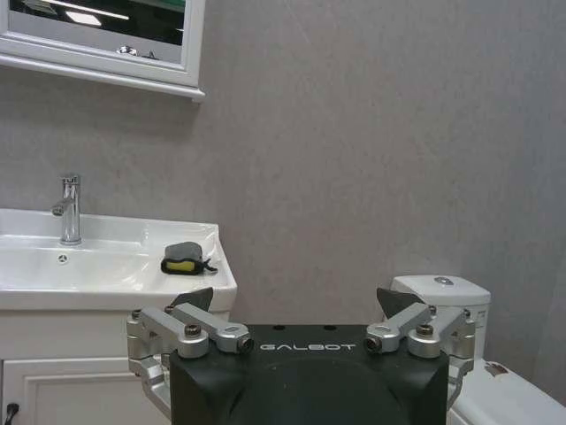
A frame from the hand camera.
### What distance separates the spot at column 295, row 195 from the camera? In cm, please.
Roughly 117.2 cm

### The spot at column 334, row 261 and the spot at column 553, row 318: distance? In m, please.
Roughly 1.150 m

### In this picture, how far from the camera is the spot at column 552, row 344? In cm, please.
Roughly 157.1 cm

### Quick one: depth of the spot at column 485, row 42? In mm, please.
Roughly 1257 mm

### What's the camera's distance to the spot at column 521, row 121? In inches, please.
Roughly 53.8 in

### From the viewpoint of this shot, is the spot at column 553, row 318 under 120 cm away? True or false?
False

